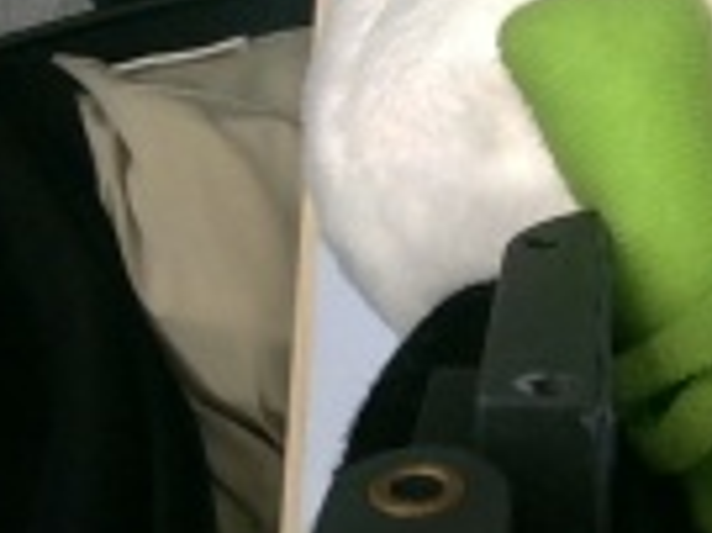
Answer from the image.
<question>What is the distance between the camera and the surface at 102,493, in m?</question>
<answer>0.356m</answer>
<question>What is the distance between the camera and the surface at 55,350, in m?</question>
<answer>0.360m</answer>
<question>What is the distance between the camera and the surface at 566,377, in m?</question>
<answer>0.078m</answer>
<question>What is the distance between the camera and the surface at 656,134, in m?</question>
<answer>0.106m</answer>
